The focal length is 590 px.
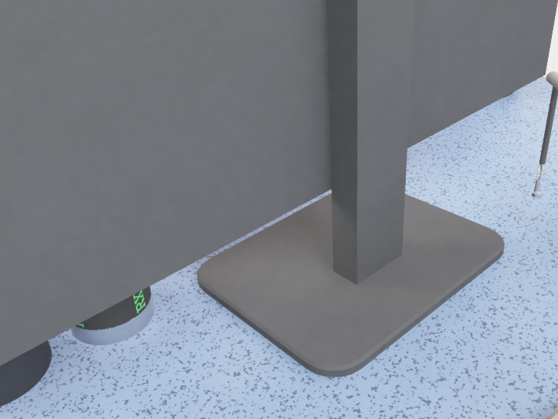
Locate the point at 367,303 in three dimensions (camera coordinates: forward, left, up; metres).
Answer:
(0.440, -0.066, -0.069)

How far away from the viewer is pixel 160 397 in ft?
1.276

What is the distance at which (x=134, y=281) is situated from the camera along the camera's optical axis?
34.4 cm

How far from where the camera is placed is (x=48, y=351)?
1.378 feet

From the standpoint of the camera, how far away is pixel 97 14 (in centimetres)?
27.5

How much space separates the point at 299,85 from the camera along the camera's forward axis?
37.9 centimetres

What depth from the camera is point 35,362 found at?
0.402 meters

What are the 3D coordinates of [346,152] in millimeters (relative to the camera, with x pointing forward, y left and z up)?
(409, -46, 39)

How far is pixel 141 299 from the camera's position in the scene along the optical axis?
438 millimetres

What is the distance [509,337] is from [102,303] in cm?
27.5

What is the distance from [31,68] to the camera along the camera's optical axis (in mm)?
263

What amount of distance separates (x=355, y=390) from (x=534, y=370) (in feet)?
0.386

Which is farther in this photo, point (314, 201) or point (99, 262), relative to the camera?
point (314, 201)

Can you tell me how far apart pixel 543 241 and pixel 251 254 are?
24.8 centimetres

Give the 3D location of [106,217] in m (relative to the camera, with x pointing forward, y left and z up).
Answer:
(0.317, 0.092, -0.004)

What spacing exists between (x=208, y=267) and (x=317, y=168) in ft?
0.443

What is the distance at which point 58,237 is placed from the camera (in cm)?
30.2

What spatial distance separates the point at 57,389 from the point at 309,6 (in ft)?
0.983

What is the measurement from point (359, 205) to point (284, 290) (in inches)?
3.58
